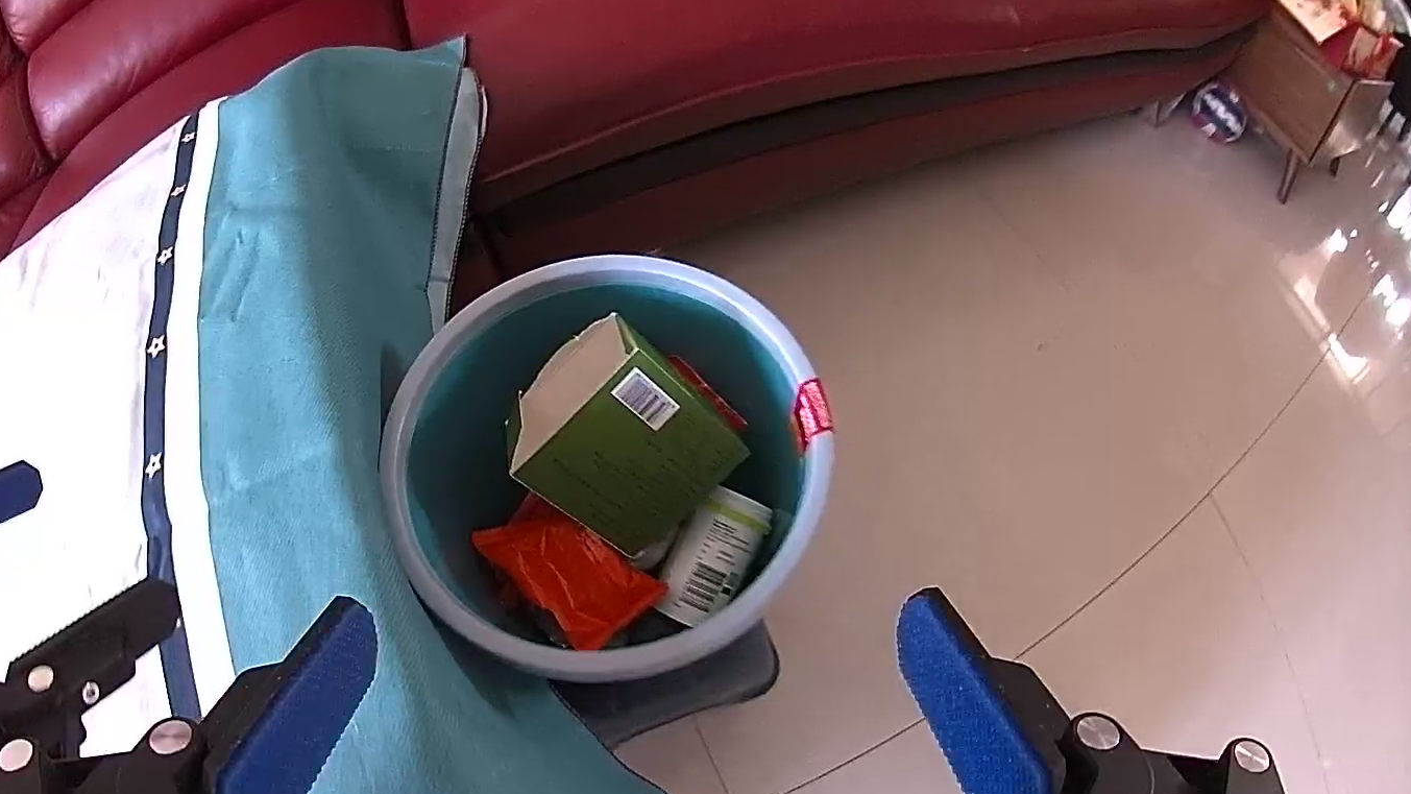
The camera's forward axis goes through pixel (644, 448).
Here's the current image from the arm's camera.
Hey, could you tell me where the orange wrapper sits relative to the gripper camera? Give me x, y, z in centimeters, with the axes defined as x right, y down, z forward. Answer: [-3.8, 8.9, 37.4]
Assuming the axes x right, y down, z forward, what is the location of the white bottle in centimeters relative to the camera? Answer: [4.7, 8.0, 38.6]
